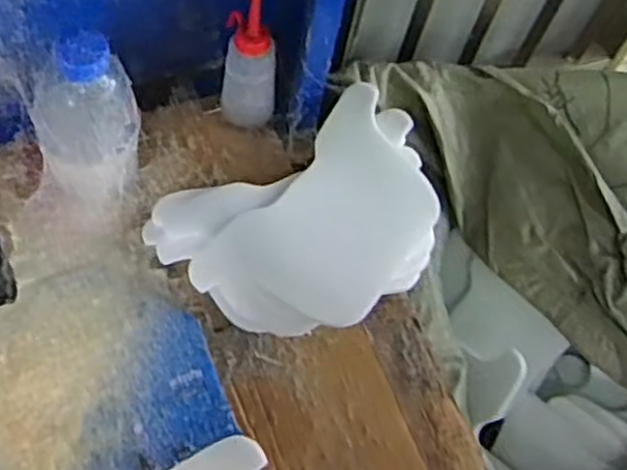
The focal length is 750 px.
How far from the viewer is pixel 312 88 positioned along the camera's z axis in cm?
70.2

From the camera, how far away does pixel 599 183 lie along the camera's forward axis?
0.876m

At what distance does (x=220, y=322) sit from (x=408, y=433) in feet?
0.579

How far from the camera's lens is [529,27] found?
40.13 inches

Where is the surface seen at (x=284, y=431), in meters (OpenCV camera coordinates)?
(-0.024, 0.155, 0.609)

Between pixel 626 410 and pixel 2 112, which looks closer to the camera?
pixel 2 112

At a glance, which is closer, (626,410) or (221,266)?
(221,266)

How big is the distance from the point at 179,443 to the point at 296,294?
0.151m

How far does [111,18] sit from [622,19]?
0.731m

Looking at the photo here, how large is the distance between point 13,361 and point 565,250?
0.595 metres

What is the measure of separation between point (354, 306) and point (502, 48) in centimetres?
57.8

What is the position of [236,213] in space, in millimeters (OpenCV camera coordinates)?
(-66, -18, 644)

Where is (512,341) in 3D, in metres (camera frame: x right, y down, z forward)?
(0.237, 0.126, 0.941)

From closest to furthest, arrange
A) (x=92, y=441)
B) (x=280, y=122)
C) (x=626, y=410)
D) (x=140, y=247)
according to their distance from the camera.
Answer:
(x=92, y=441) < (x=140, y=247) < (x=280, y=122) < (x=626, y=410)

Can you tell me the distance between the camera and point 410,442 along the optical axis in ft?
2.039

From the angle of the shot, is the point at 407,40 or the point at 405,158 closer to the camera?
the point at 405,158

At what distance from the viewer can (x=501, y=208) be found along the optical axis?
0.896 meters

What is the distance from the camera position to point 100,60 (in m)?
0.547

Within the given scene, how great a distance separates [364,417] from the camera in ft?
2.038

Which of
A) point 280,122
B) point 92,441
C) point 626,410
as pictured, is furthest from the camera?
point 626,410

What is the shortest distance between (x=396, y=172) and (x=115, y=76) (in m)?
0.267

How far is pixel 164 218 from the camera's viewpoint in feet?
2.132

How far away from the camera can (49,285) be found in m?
0.633
